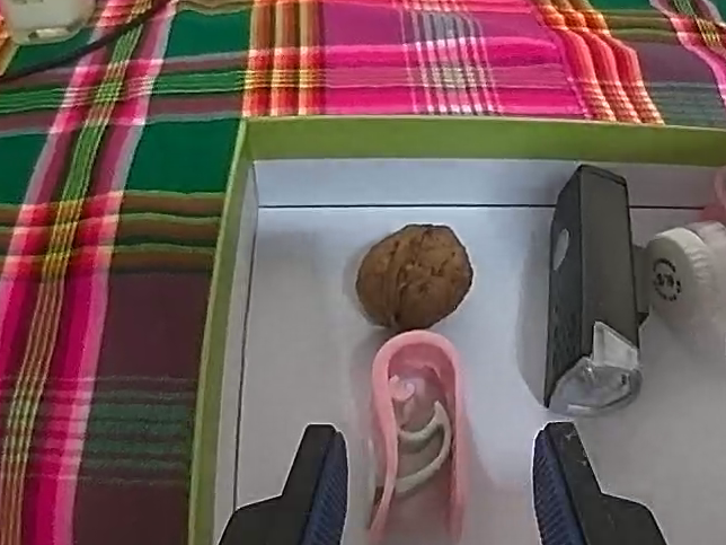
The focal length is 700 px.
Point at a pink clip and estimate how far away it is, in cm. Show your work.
Location: (416, 394)
Endpoints: (377, 435), (464, 436)
Apparent size = √((464 − 377)² + (436 − 435)²) = 87 px
True size ≈ 2.0 cm
Depth = focal length × true size / apparent size = 700 × 2.0 / 87 = 16.1 cm
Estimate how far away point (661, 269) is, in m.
0.19
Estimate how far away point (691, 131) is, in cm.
20.0
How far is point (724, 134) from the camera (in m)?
0.20
